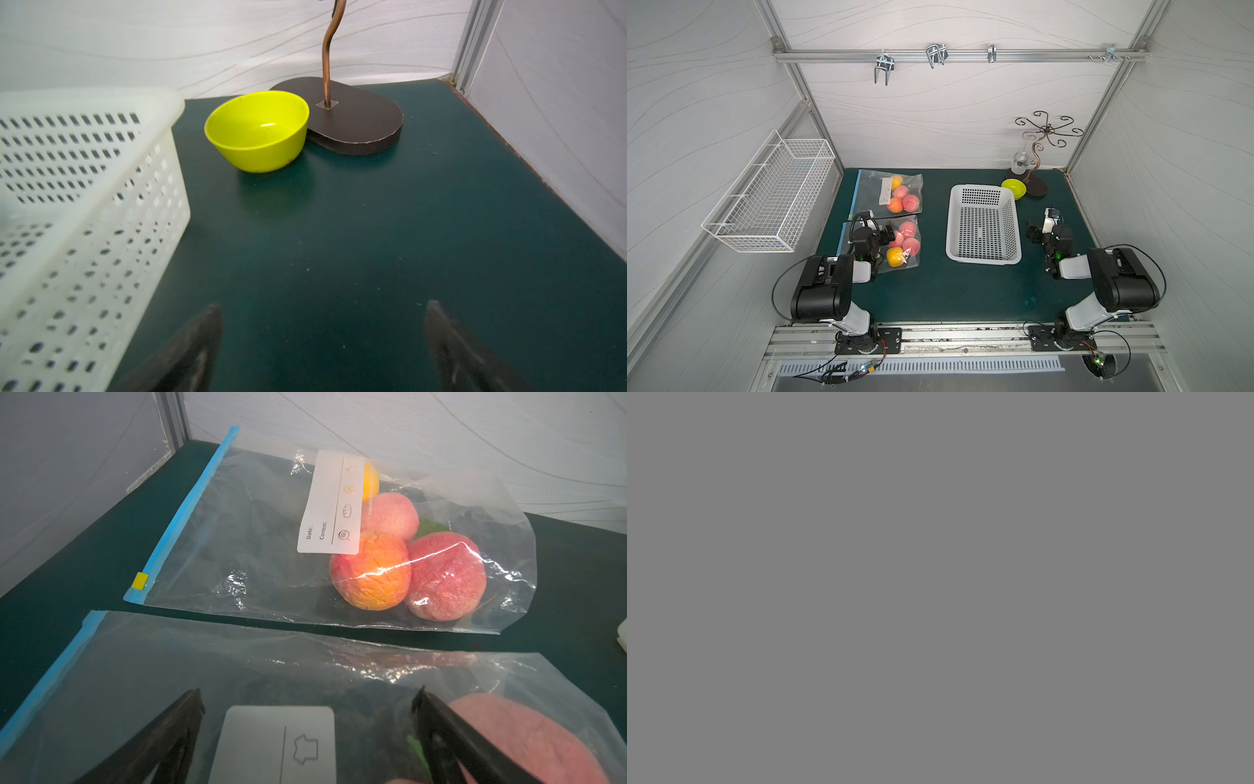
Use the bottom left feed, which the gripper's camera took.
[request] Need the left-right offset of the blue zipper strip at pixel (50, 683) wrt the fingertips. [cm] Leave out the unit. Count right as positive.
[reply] -16.3
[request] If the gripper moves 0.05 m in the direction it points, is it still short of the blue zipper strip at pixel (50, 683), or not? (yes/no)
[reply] No.
